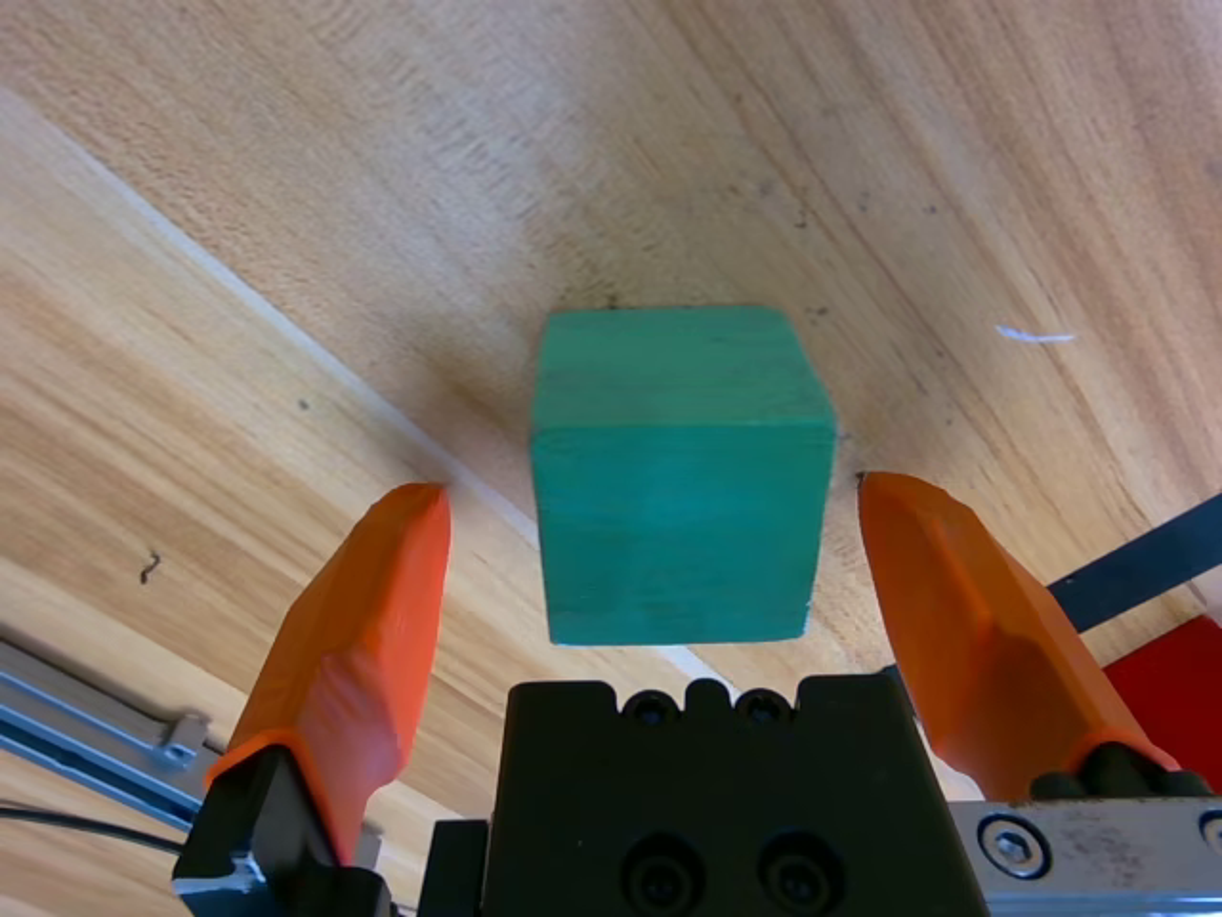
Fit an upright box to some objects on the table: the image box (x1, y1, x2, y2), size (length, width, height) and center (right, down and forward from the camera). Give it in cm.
1. green wooden block: [531, 306, 836, 646]; [3.9, 3.9, 4.1]; [1.0, 0.0, 12.3] cm

